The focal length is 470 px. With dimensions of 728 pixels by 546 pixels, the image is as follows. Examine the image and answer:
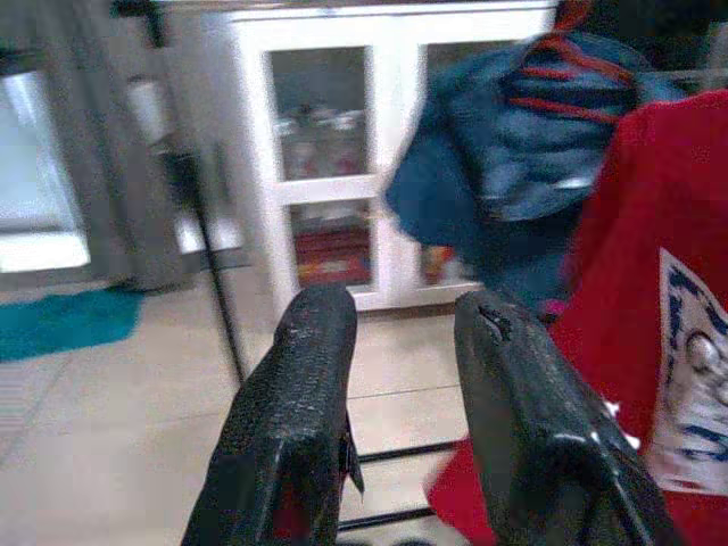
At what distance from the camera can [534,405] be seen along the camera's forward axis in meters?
0.063

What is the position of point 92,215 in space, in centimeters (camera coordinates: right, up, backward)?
(-75.9, 15.8, -124.8)

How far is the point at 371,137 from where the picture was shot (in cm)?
108.4

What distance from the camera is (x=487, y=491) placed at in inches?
2.89

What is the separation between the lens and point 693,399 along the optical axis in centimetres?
31.9

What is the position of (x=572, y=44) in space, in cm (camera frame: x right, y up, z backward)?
(24.0, 27.3, -54.7)

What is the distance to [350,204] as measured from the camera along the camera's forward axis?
1.191 m

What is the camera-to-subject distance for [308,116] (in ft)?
3.545

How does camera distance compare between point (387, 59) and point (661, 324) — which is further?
point (387, 59)

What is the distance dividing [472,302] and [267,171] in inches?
41.58

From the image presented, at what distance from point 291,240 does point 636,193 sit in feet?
3.099

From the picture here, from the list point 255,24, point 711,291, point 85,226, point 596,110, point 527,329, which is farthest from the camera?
point 85,226

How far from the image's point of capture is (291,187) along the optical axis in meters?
1.107

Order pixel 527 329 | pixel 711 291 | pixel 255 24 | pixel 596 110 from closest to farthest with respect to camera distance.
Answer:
pixel 527 329 < pixel 711 291 < pixel 596 110 < pixel 255 24

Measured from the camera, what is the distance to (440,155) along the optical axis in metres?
0.674

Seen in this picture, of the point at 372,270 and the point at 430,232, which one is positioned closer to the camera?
the point at 430,232

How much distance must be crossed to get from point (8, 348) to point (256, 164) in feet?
2.972

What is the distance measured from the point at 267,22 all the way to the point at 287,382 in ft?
3.377

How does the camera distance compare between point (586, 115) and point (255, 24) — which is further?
point (255, 24)

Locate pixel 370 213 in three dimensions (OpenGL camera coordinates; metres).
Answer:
(-0.002, 0.154, -1.182)

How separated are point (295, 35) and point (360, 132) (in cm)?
25.9

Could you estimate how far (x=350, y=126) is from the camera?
1.105 m

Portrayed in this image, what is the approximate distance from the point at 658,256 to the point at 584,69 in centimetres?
33.2
